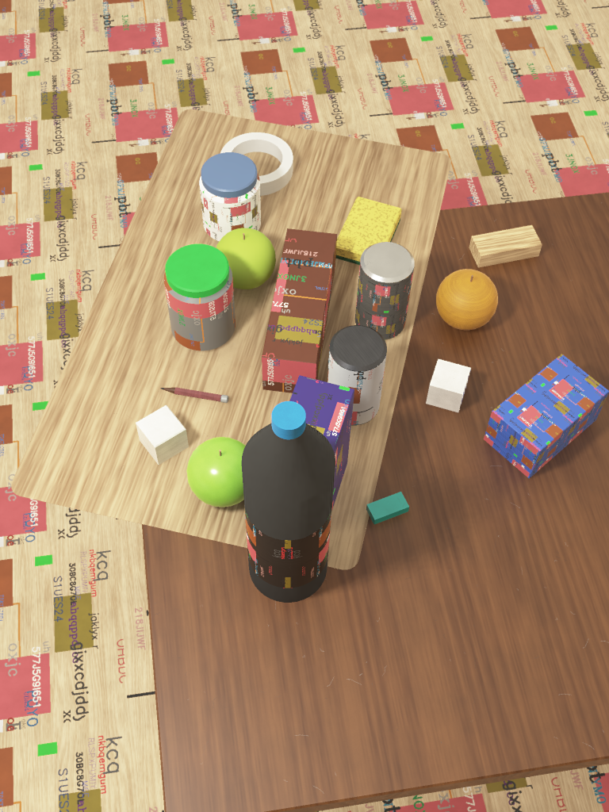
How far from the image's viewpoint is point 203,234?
1431 millimetres

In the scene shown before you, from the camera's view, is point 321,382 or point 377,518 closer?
point 321,382

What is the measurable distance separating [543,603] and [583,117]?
5.908ft

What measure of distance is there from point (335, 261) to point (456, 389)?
25.9 cm

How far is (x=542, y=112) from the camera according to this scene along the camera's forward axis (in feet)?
8.567

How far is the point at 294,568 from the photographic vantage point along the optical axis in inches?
41.70

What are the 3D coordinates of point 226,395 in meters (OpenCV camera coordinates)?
(-0.097, -0.013, 1.273)

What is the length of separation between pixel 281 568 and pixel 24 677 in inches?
36.02

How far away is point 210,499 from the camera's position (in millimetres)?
1154

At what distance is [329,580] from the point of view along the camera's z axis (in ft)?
3.765

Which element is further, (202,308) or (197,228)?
(197,228)

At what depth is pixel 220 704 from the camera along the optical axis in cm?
106.9

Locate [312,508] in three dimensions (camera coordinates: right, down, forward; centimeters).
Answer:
(0.7, 9.6, 96.1)

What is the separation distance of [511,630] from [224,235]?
0.648m

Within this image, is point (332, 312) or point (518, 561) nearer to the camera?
point (518, 561)

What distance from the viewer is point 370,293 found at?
125.9cm

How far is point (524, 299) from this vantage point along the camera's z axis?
1375mm
